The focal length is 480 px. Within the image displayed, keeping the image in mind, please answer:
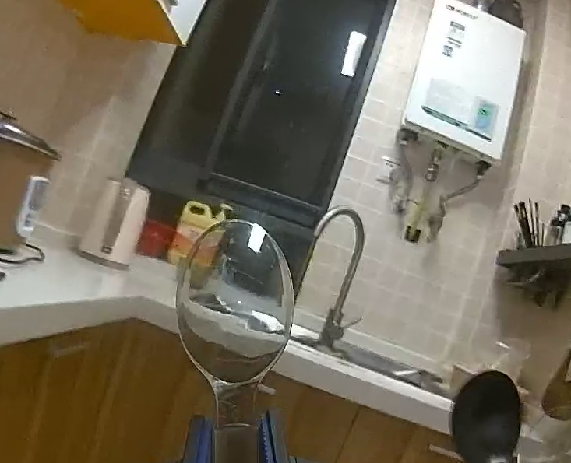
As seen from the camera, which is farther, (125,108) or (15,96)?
(125,108)

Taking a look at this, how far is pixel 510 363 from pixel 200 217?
1098 mm

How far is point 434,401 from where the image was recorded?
3.229ft

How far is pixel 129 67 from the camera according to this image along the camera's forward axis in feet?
4.672

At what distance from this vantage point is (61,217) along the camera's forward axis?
1.360m

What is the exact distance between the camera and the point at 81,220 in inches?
53.74

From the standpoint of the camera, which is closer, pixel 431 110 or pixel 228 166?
pixel 431 110

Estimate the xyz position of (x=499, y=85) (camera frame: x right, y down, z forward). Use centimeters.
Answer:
(73.7, -52.3, 148.5)

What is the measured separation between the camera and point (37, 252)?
0.998 metres

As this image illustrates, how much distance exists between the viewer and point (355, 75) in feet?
5.587

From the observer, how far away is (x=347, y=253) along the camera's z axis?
158.3cm

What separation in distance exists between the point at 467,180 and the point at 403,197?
0.237 meters

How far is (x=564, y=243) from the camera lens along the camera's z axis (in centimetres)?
99.0

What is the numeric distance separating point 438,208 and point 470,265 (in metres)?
0.222

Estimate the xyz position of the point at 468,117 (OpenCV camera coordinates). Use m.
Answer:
(0.605, -0.391, 1.479)

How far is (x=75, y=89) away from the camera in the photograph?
54.83 inches

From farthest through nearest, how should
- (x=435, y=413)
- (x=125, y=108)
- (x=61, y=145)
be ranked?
(x=125, y=108) → (x=61, y=145) → (x=435, y=413)

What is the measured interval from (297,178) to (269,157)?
126 millimetres

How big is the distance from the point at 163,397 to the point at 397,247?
3.096 feet

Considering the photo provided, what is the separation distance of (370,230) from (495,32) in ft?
2.889

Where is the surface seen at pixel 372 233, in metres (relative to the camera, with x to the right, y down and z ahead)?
(0.293, 0.003, 1.593)

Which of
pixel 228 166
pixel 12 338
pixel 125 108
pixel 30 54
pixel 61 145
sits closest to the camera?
pixel 12 338

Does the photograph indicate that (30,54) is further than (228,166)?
No
